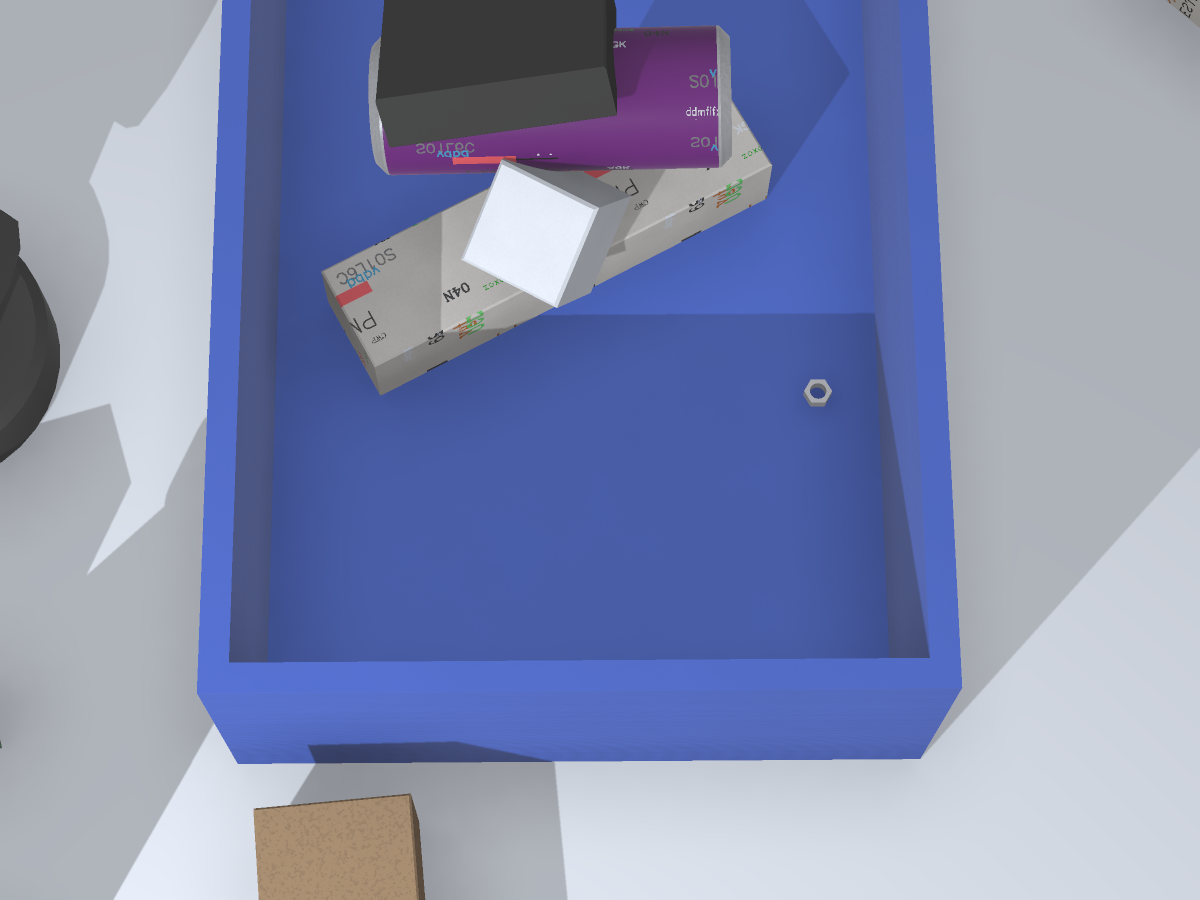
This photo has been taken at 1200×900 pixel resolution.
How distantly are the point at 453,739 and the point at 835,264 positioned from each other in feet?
0.84

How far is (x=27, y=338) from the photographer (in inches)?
41.96

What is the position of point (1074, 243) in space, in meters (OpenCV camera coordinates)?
(0.192, -0.084, 1.120)

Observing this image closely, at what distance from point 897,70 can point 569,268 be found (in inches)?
5.60

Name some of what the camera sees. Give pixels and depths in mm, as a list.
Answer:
- block (546, 230): 1025 mm
- nut (817, 385): 1094 mm

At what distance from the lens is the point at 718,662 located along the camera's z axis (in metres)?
0.94

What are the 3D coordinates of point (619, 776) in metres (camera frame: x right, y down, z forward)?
(0.007, 0.124, 1.050)

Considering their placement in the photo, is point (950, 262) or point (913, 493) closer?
point (913, 493)

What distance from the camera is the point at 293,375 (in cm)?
109.6

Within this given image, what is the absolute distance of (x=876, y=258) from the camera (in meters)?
1.10

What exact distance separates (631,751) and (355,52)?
317 mm

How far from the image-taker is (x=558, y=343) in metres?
1.10

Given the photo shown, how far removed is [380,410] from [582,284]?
0.10 m

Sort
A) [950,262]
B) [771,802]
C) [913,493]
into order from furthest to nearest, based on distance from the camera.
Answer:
[950,262] → [771,802] → [913,493]

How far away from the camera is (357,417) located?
42.95 inches

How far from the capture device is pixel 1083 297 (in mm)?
1112

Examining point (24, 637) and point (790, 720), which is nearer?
point (790, 720)

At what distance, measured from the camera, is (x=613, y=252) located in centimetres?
108.4
